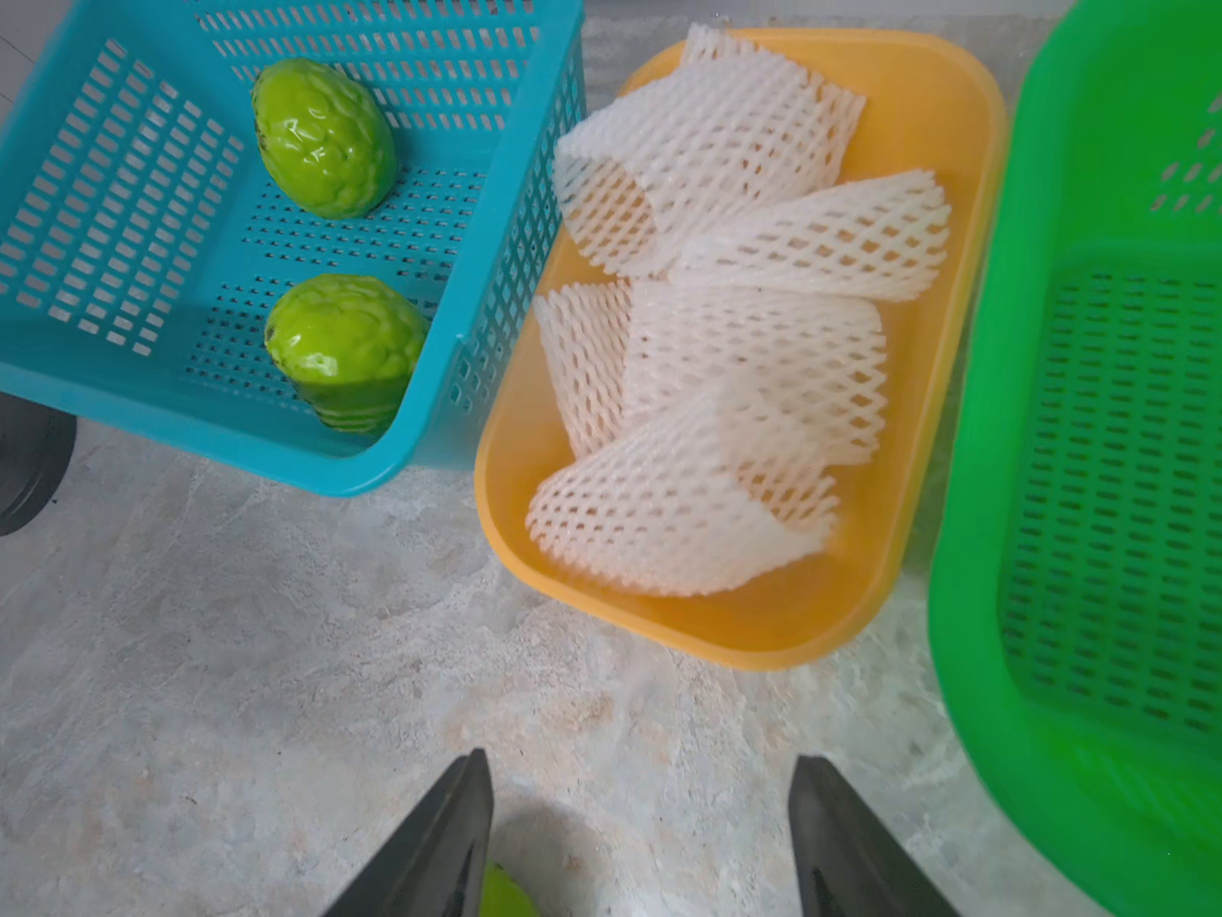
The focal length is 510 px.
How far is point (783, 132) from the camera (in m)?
0.197
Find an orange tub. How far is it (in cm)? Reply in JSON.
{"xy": [932, 122], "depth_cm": 21.4}
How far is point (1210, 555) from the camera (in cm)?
19.5
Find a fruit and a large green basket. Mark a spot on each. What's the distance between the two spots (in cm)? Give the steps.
Fruit: pixel (326, 141), depth: about 29.9 cm
Large green basket: pixel (1161, 594), depth: about 19.5 cm
Offset across the image: about 44.2 cm
Depth offset = 29.9 - 19.5 = 10.4 cm
Straight-line distance = sqrt(offset across the image^2 + depth offset^2) = sqrt(44.2^2 + 10.4^2) = 45.4 cm
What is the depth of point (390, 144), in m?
0.330
